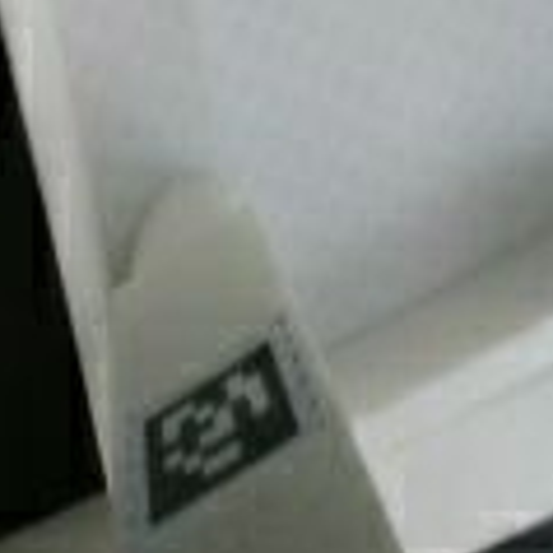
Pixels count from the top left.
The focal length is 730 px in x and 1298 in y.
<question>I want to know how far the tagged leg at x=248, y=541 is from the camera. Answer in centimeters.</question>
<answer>8.2</answer>
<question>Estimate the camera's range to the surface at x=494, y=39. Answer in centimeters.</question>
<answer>18.6</answer>
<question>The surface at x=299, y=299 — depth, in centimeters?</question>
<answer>18.8</answer>
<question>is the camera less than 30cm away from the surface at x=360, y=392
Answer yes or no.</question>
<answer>yes</answer>
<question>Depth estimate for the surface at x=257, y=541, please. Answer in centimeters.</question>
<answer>8.1</answer>
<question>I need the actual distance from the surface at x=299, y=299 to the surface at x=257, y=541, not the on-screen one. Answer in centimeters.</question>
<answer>10.8</answer>
